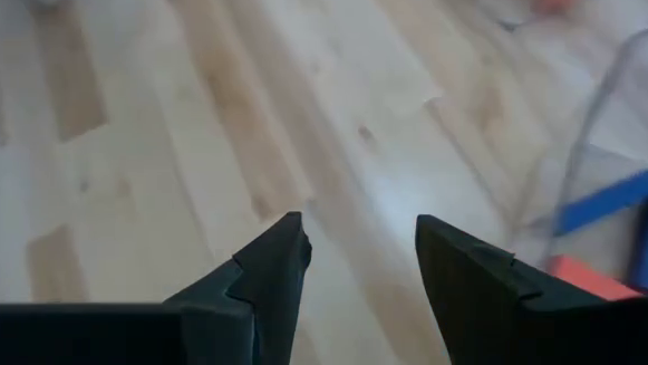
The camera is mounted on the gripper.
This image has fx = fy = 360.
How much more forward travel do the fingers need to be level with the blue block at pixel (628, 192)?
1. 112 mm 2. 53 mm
1

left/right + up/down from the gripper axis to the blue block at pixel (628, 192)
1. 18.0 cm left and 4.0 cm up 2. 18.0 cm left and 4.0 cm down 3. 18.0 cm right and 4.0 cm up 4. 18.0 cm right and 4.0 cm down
4

